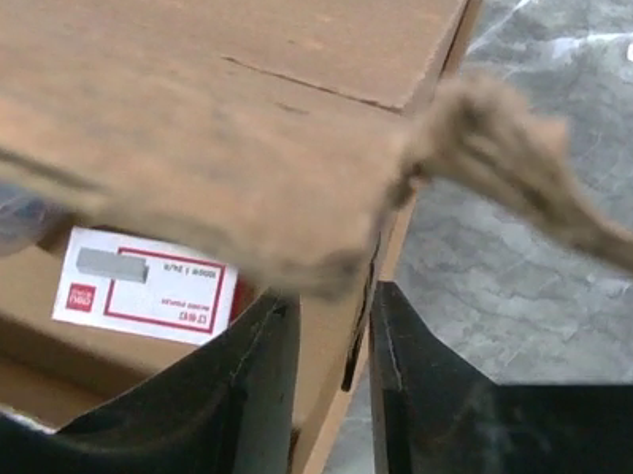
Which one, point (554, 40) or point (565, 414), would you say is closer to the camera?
point (565, 414)

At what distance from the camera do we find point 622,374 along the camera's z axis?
0.269 m

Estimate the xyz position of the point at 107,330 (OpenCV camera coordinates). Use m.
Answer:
(-0.084, 0.038, 0.285)

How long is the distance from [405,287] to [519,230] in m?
0.053

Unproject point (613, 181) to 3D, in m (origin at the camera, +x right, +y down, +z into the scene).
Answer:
(0.125, -0.023, 0.281)

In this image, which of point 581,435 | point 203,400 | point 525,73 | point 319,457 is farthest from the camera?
point 525,73

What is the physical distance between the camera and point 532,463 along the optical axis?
33mm

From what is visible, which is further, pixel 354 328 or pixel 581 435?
pixel 354 328

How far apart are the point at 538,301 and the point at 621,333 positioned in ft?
0.116

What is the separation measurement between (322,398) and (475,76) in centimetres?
14.0

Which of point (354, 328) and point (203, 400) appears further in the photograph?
point (354, 328)

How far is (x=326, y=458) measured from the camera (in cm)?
26.4

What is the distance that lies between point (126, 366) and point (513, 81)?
200 mm

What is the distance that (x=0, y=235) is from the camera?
0.258 m

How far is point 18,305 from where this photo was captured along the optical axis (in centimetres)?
29.0

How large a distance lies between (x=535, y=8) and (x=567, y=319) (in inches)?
5.37

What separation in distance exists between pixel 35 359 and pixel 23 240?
0.051 meters

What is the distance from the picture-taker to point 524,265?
278 mm

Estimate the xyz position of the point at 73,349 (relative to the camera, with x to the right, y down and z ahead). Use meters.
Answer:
(-0.097, 0.045, 0.285)

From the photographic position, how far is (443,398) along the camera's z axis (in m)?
0.077

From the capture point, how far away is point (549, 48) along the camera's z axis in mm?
292

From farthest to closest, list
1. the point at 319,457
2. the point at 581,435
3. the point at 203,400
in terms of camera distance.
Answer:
the point at 319,457 → the point at 203,400 → the point at 581,435

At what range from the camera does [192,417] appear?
7.6 cm
